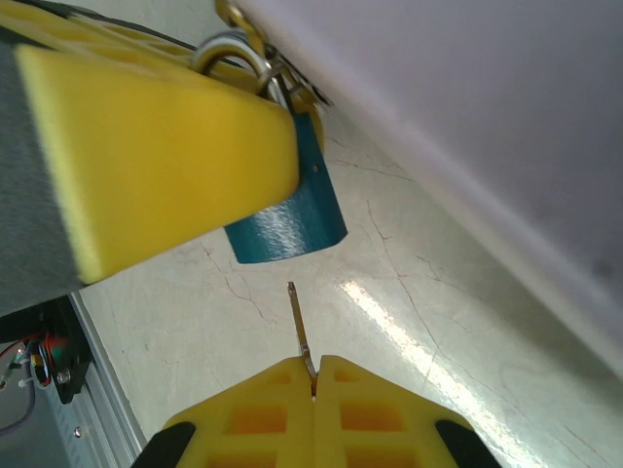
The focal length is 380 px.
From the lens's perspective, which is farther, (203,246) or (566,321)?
(203,246)

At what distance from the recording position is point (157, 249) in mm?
61

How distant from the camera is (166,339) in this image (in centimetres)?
24.1

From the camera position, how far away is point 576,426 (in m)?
0.10

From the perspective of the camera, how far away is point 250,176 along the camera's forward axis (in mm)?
63

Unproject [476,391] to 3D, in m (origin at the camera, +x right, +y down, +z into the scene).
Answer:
(0.054, 0.049, 0.120)

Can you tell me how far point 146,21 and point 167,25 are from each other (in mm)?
30

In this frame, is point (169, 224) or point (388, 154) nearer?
point (169, 224)

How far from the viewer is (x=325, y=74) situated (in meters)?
0.15

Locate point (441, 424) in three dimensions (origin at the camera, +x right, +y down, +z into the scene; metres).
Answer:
(0.022, 0.031, 0.062)

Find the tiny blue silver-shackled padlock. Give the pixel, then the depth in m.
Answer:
(287,219), 0.072 m

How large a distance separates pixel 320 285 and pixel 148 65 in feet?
0.38

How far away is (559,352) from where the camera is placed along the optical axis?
0.11 meters

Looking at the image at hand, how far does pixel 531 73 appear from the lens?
0.11 meters

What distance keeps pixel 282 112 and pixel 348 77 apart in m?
0.10

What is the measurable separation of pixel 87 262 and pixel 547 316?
11.5 cm

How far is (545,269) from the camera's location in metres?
0.11

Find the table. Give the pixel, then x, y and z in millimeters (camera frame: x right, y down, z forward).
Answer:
(428,323), at (42, 30, 130)

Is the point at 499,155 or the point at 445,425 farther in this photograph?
the point at 499,155

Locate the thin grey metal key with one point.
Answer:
(300, 327)
